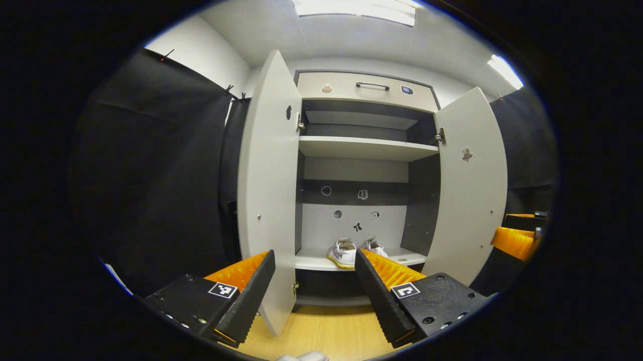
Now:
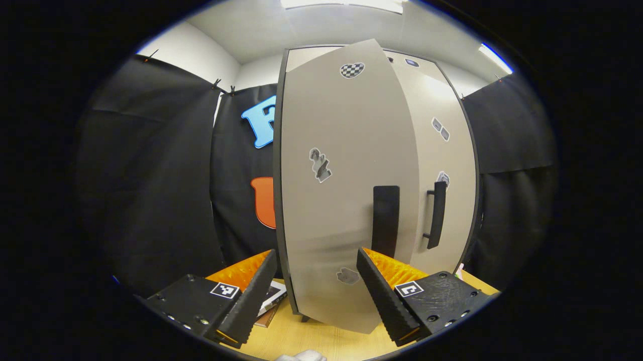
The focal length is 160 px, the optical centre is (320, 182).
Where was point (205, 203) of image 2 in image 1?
[212, 201]
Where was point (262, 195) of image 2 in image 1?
hidden
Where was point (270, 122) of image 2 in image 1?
hidden
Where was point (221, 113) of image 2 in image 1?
[231, 118]
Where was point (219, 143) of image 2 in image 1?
[228, 147]
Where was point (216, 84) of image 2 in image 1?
[228, 90]
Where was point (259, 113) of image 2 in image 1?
hidden
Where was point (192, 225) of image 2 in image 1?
[199, 221]
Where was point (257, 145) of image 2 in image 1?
hidden
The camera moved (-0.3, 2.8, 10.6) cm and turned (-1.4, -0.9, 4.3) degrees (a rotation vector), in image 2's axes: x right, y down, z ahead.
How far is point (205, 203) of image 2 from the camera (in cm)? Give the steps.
Match in image 1: (212, 201)
Lens distortion: too large to triangulate
Depth by eye ≈ 64.3 cm
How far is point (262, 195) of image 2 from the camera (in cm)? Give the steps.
Match in image 1: hidden, so can't triangulate
Depth by eye ≈ 75.0 cm
